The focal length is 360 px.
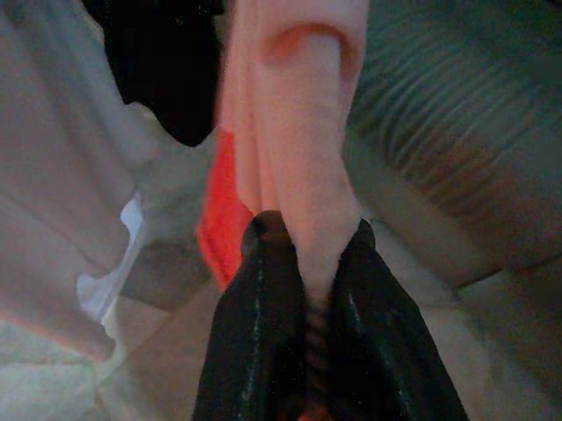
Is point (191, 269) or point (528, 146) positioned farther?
point (191, 269)

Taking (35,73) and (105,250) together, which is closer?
(35,73)

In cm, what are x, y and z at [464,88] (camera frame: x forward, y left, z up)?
(47.2, -24.4, 16.1)

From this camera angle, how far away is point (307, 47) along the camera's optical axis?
0.068 meters

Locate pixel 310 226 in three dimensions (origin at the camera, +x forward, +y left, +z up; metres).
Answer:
(0.065, -0.005, -0.003)

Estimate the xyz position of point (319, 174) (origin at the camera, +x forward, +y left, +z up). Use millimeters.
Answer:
(65, -7, 6)

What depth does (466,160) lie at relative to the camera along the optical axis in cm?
47.9

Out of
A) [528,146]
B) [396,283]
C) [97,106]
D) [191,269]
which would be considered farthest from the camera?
[191,269]

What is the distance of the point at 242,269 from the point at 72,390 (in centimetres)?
73.6

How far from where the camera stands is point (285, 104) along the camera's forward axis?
68 mm

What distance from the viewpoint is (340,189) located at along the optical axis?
0.217 ft

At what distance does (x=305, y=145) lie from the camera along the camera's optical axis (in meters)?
0.066

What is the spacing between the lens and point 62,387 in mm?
626

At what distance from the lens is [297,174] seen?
6.6 cm

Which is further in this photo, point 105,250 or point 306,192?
point 105,250

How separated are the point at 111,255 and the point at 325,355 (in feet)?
2.238

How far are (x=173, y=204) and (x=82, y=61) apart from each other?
1.252 ft

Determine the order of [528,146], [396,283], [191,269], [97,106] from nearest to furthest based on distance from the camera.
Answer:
[396,283] → [528,146] → [97,106] → [191,269]

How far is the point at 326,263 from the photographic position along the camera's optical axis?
0.064m

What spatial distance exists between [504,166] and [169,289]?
62.9cm

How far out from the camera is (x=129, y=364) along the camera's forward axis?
656 mm

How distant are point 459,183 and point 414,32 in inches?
8.92

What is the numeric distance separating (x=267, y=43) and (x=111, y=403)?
729 millimetres
